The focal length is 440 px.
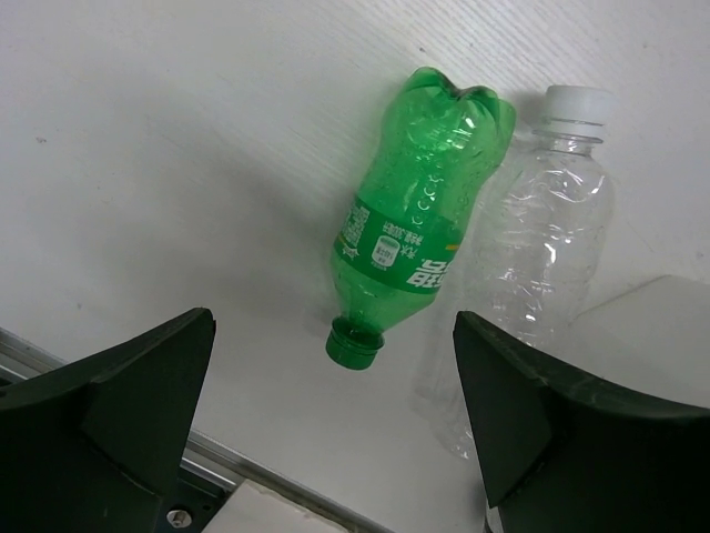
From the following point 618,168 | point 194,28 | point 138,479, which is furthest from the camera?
point 618,168

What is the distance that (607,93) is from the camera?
19.5cm

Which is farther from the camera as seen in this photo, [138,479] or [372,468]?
[372,468]

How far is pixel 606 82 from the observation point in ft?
0.754

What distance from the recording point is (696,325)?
9.17 inches

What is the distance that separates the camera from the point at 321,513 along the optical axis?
13.92 inches

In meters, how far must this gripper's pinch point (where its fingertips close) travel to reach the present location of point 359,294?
0.077

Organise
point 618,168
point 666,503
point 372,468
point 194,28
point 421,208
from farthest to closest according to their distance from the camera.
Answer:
point 372,468
point 618,168
point 194,28
point 421,208
point 666,503

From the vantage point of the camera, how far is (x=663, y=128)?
9.37 inches

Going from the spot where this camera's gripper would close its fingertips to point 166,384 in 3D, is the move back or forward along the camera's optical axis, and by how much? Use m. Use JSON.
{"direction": "back", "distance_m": 0.035}

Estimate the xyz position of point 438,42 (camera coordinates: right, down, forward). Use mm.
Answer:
(48, -118, 224)

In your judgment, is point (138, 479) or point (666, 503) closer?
point (666, 503)

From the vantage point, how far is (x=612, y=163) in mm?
245

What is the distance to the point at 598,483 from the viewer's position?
63mm

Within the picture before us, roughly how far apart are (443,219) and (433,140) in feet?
0.120

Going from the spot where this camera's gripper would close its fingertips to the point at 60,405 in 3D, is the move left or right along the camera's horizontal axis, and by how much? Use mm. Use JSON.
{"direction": "left", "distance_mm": 43}

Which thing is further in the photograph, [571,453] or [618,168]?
[618,168]

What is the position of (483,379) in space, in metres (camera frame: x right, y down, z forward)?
(0.037, 0.029, 0.117)

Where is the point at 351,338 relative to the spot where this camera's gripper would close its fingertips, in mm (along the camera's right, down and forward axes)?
(8, 21, 96)

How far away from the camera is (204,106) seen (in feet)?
0.778

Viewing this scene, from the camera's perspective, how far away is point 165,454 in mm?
114

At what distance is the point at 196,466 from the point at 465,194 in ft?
0.939

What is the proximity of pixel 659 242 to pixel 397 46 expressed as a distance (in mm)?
196

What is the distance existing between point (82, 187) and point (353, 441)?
249mm

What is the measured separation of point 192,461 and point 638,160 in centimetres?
36.6

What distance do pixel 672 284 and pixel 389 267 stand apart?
0.625 ft

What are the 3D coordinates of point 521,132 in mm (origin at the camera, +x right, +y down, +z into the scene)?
(97, -77, 240)
